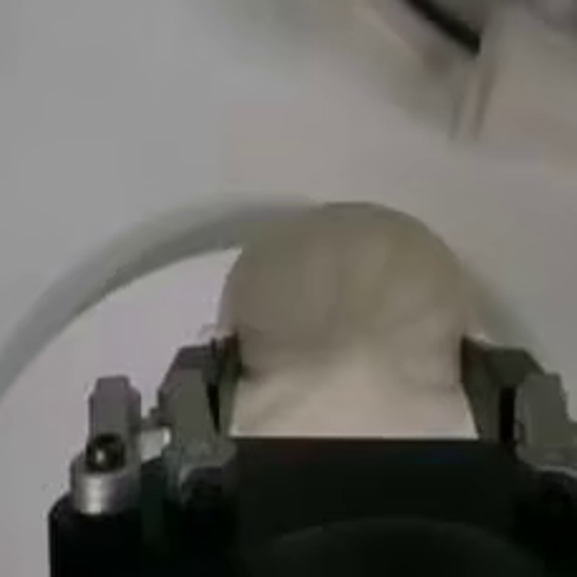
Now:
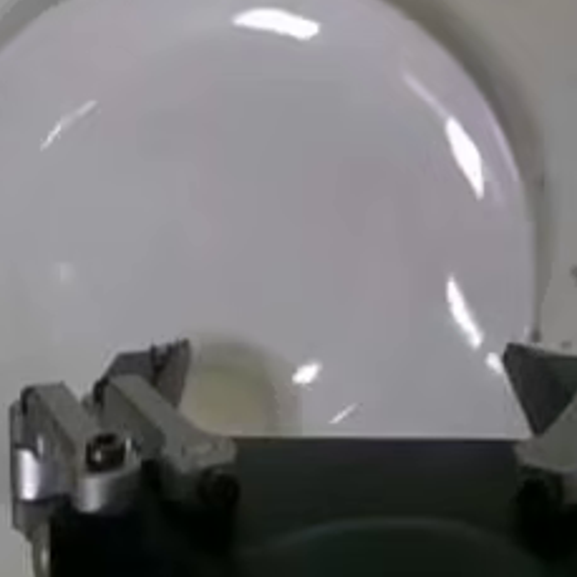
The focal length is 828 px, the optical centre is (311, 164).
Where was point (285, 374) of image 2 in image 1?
out of view
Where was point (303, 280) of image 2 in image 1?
hidden
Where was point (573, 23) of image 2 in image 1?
[574, 262]
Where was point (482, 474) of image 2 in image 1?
on the gripper
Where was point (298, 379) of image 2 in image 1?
out of view
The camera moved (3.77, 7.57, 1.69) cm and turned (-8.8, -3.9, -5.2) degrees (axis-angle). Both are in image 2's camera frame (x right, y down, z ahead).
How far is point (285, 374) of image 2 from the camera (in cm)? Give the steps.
Same point in image 1: out of view, so can't triangulate
Depth by eye: about 44.1 cm
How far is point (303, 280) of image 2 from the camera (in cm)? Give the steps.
Same point in image 1: hidden, so can't triangulate
Depth by eye: about 43.9 cm
